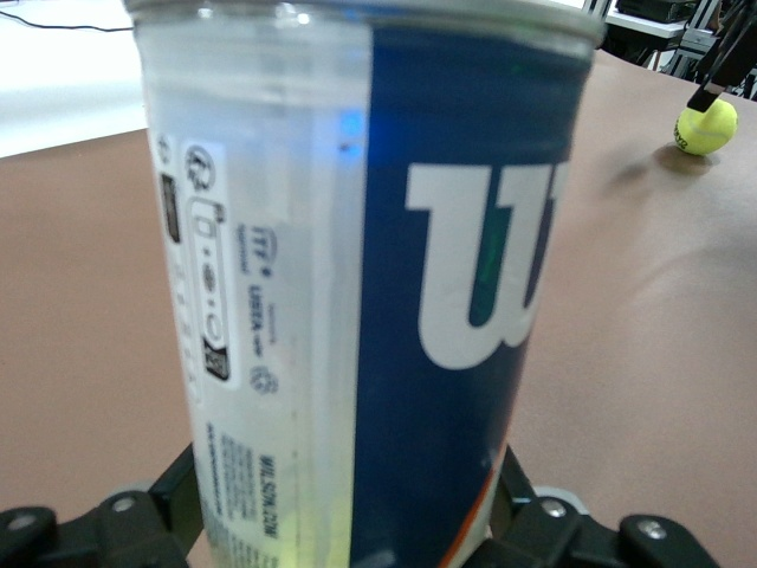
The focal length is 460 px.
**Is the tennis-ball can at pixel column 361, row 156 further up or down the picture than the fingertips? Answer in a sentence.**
In the picture, the tennis-ball can at pixel column 361, row 156 appears further up.

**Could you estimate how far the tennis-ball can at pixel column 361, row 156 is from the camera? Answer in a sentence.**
In camera coordinates, the tennis-ball can at pixel column 361, row 156 has a depth of 6.4 cm.

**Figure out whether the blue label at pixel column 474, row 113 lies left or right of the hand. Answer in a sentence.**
Compared with the jaws, the blue label at pixel column 474, row 113 is off to the right.

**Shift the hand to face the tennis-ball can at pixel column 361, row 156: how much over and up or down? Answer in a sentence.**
Before approaching the tennis-ball can at pixel column 361, row 156, the arm must first move 0.8 cm right and 8.9 cm up.

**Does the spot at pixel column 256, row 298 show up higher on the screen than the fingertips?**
Yes.

